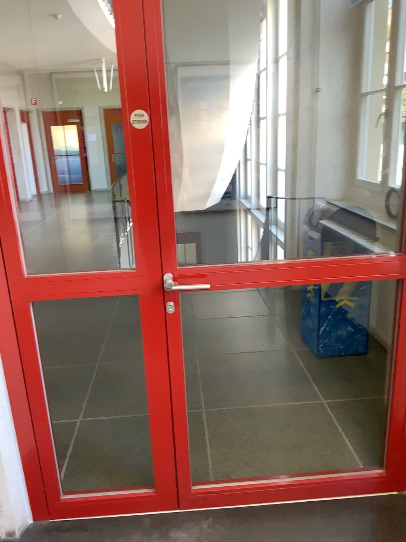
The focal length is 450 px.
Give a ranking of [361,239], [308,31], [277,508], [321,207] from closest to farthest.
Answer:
[277,508] < [361,239] < [321,207] < [308,31]

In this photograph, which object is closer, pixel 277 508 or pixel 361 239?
pixel 277 508

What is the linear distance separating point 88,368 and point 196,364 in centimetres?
77

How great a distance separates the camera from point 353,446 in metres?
2.32

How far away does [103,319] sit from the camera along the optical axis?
4066 millimetres

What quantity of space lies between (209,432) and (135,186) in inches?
59.5

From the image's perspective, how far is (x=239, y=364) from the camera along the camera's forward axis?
10.5ft

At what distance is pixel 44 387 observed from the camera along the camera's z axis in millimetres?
2830

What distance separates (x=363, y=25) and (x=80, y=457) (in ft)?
11.5

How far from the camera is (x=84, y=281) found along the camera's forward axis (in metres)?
1.66

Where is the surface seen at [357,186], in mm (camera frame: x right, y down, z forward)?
(1225, -620, 3547)

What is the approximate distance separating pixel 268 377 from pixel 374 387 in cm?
66

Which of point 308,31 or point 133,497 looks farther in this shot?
point 308,31

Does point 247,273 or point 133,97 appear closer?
point 133,97

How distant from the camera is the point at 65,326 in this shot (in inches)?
154

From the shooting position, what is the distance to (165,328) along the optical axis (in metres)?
1.73

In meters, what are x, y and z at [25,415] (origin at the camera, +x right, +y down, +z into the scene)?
(-0.70, 0.60, 1.79)

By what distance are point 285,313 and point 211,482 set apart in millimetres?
2205

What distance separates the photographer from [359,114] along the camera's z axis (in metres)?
3.49

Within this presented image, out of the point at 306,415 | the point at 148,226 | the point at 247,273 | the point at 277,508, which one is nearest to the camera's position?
the point at 148,226

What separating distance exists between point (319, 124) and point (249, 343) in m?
2.42

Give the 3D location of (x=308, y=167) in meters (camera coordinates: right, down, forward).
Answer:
(1.11, -1.02, 4.68)

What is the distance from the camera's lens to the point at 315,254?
3.18 m
